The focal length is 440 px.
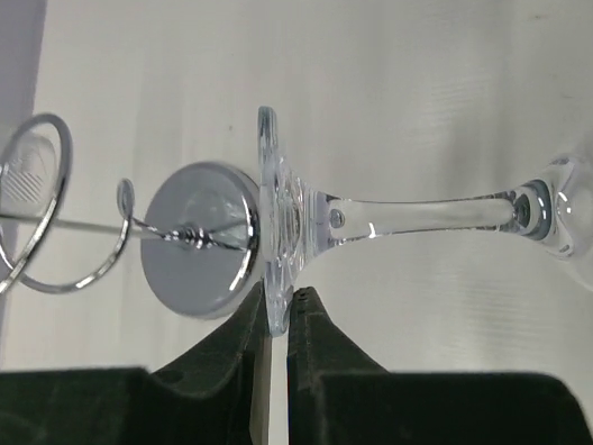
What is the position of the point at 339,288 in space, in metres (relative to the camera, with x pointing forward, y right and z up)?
(0.346, 0.034, -0.052)

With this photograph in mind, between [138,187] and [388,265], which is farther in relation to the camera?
[138,187]

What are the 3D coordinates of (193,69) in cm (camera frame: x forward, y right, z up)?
(46.8, -10.7, 16.0)

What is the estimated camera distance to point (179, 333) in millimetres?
424

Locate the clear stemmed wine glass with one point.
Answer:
(419, 214)

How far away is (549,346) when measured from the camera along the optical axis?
0.267m

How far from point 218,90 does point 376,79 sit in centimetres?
16.8

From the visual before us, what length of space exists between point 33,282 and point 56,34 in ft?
1.112

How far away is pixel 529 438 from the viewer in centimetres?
2.9

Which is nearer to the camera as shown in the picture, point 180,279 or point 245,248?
point 245,248

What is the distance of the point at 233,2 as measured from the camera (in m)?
0.453

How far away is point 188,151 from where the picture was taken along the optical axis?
454mm

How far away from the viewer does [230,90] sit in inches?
17.18

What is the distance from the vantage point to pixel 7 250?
60.4 centimetres

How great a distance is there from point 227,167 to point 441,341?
0.784ft

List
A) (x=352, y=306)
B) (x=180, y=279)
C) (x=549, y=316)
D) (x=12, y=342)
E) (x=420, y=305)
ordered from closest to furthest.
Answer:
1. (x=549, y=316)
2. (x=420, y=305)
3. (x=352, y=306)
4. (x=180, y=279)
5. (x=12, y=342)

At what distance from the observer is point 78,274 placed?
518mm

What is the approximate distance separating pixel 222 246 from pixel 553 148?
265 mm
